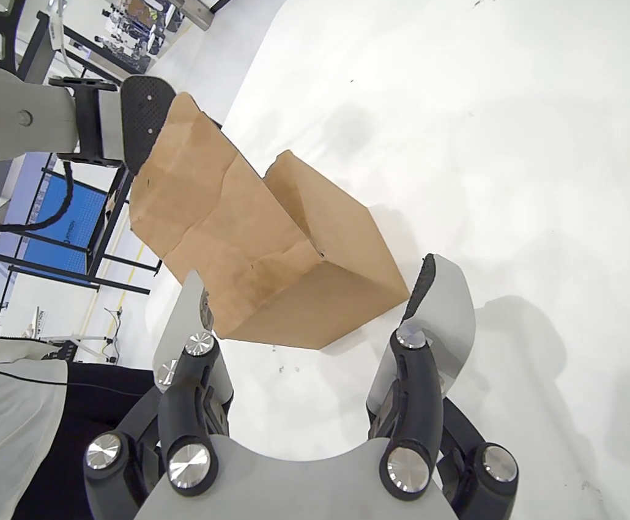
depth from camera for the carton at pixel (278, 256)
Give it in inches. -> 5.0 in
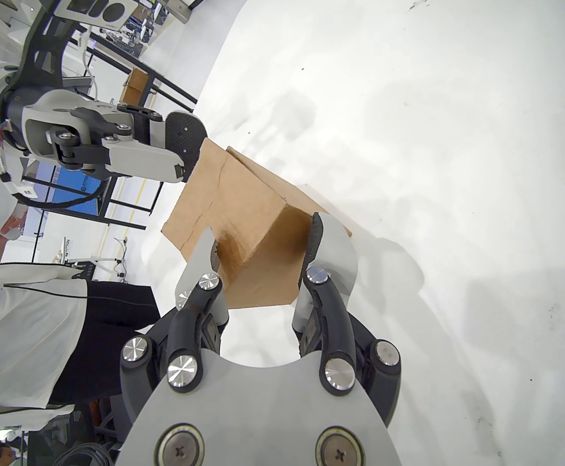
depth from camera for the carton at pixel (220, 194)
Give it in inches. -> 4.9 in
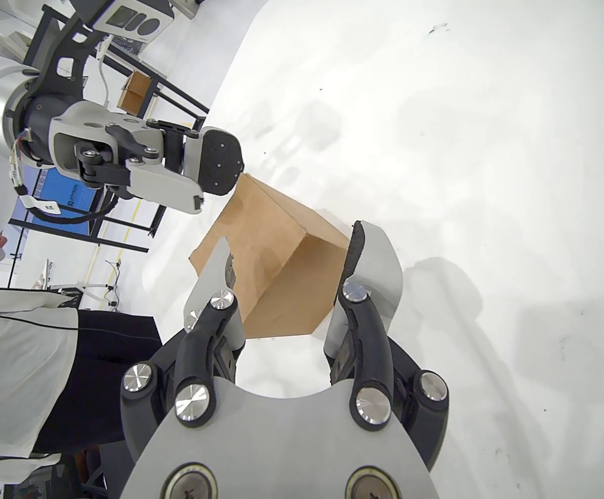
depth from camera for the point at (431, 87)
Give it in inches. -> 6.9 in
